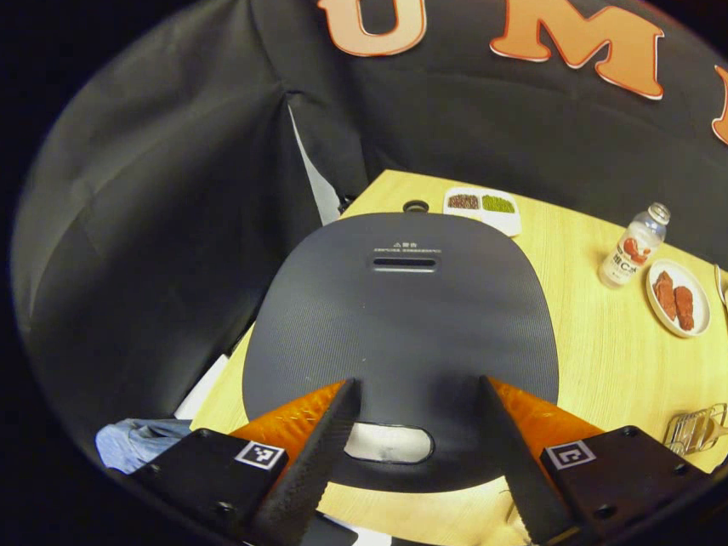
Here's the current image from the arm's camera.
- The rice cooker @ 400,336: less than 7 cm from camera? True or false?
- False
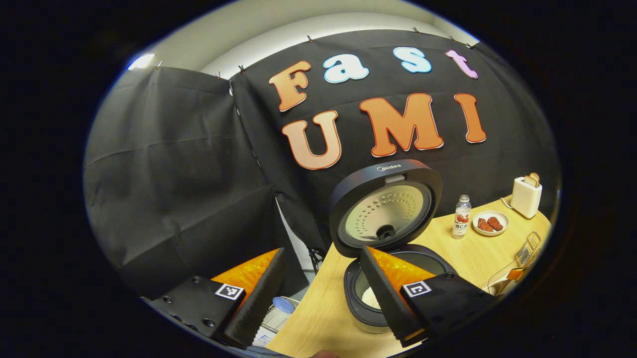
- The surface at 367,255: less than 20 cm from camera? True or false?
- True
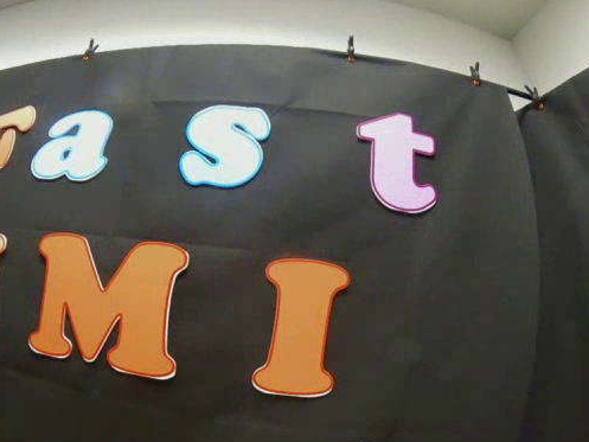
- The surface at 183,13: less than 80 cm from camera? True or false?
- False
